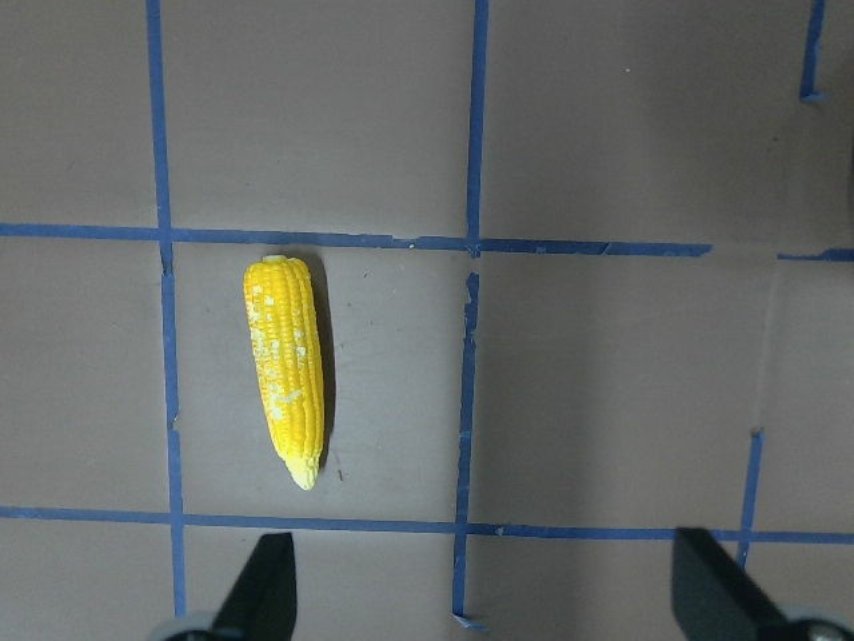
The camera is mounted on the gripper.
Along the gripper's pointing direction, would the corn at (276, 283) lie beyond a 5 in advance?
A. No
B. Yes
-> B
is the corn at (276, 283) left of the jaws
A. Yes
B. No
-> A
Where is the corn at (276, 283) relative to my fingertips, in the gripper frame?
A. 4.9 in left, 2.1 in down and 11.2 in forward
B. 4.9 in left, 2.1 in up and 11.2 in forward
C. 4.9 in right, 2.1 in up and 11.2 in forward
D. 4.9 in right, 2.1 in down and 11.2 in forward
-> B
